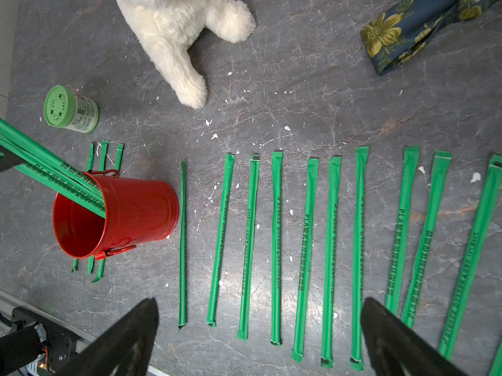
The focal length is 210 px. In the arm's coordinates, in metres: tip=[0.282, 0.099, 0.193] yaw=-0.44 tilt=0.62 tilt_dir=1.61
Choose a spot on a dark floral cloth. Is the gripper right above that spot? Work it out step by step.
Dark floral cloth: pixel (397, 33)
Going straight down, the gripper lands at: (308, 243)
Gap right in the picture ~ 0.100 m
Gap up in the picture ~ 0.217 m
Picture right, in the arm's axes = (cos(yaw), sin(yaw)) = (cos(-0.44), sin(-0.44)) = (0.905, -0.426)
Picture up, in the arm's axes = (-sin(yaw), cos(yaw)) = (0.426, 0.905)
Move = gap right * picture right + gap up * picture up = 0.100 * (0.905, -0.426) + 0.217 * (0.426, 0.905) = (0.183, 0.154) m
Goal = tip + move = (0.282, 0.099) + (0.183, 0.154) = (0.465, 0.253) m
Distance to move = sqrt(0.183**2 + 0.154**2) = 0.239 m
Lined up (within 0.02 m)? 0.239 >= 0.02, so no
